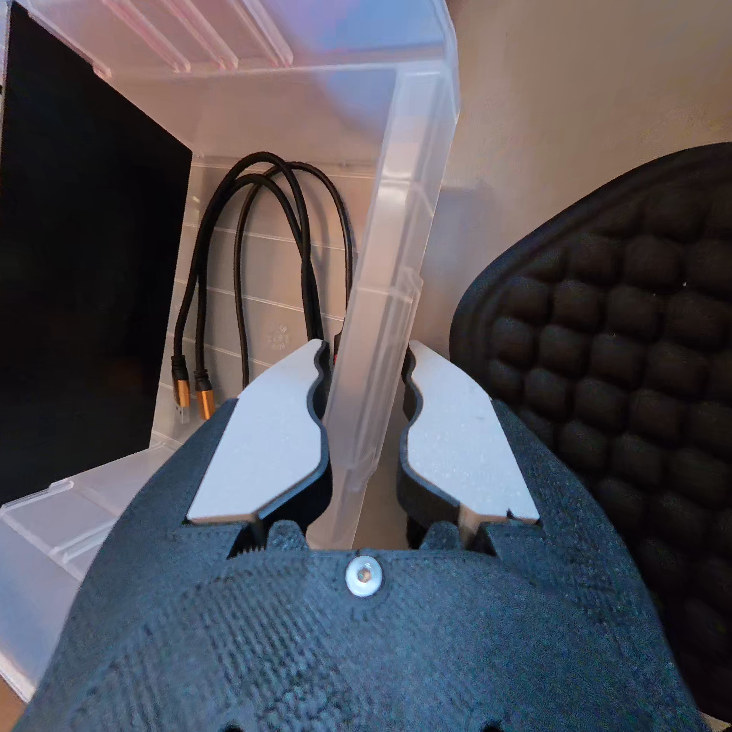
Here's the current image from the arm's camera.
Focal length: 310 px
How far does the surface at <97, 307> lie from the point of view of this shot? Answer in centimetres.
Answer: 15.0 centimetres
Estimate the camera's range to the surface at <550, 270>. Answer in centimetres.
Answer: 10.8 centimetres
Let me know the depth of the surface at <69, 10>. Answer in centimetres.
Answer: 10.5 centimetres
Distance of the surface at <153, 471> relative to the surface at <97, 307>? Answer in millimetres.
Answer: 99 millimetres
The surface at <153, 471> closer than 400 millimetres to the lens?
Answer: Yes
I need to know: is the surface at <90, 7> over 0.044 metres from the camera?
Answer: Yes
